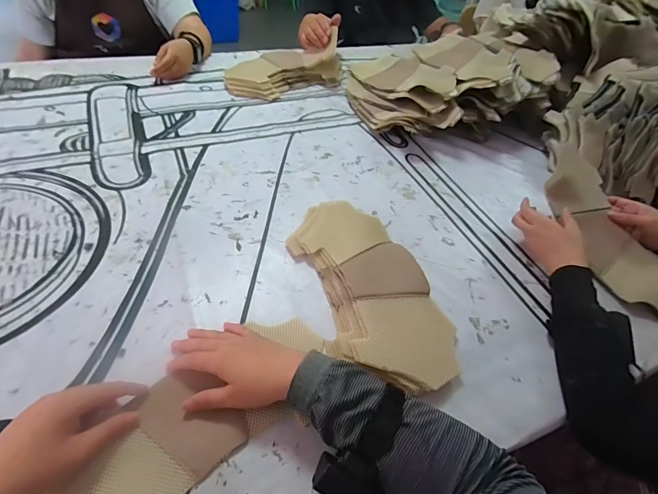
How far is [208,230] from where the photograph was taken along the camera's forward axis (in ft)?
1.93

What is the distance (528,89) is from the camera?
860mm

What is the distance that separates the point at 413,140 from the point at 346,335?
1.864ft

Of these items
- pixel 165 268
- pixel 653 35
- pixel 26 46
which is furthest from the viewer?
pixel 26 46

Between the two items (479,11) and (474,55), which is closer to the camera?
(474,55)

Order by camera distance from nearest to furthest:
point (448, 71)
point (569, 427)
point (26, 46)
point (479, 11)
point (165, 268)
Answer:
point (569, 427) → point (165, 268) → point (448, 71) → point (26, 46) → point (479, 11)

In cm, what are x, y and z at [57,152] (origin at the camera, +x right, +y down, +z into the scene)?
(-54.0, -18.9, 70.8)

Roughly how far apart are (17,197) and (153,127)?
30.1 cm

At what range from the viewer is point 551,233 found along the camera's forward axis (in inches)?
22.44

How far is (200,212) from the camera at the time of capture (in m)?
0.62

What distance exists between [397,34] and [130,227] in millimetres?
1540

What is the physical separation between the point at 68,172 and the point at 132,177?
116mm

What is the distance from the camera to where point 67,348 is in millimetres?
438

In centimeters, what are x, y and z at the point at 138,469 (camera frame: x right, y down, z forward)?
(-19.0, 22.2, 35.5)

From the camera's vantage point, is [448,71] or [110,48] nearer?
[448,71]

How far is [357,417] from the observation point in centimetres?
34.6

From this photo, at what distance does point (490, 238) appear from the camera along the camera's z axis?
0.66 metres

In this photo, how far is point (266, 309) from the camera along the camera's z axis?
0.50m

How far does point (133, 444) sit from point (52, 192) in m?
0.49

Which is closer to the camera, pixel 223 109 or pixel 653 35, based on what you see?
pixel 223 109

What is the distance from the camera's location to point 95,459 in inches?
13.82

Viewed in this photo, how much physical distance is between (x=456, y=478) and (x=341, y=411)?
116 mm

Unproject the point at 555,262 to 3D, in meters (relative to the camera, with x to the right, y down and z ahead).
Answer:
(0.367, 0.025, 0.577)
